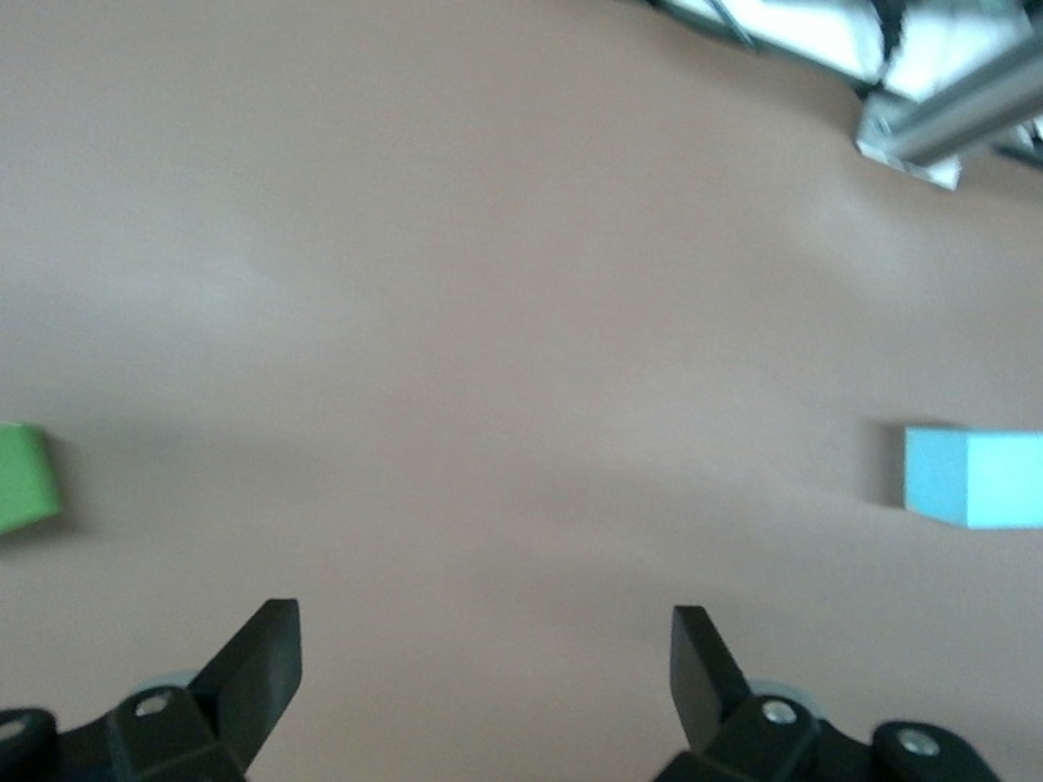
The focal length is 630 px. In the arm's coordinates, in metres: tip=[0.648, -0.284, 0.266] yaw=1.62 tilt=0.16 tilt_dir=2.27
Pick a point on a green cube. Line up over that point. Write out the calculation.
Green cube: pixel (30, 497)
Going straight down, the gripper lands at: (461, 494)
Gap right in the image ~ -0.258 m
Gap up in the image ~ 0.011 m
Image right, in the arm's axes = (cos(yaw), sin(yaw)) = (cos(1.62), sin(1.62)) = (-0.049, 0.999)
Image up, in the arm's axes = (-sin(yaw), cos(yaw)) = (-0.999, -0.049)
Move = gap right * image right + gap up * image up = -0.258 * (-0.049, 0.999) + 0.011 * (-0.999, -0.049) = (0.002, -0.258) m
Goal = tip + move = (0.648, -0.284) + (0.002, -0.258) = (0.650, -0.542) m
Distance to move = sqrt(0.002**2 + (-0.258)**2) = 0.258 m
Lined up to begin with (within 0.02 m)? 0.258 >= 0.02, so no
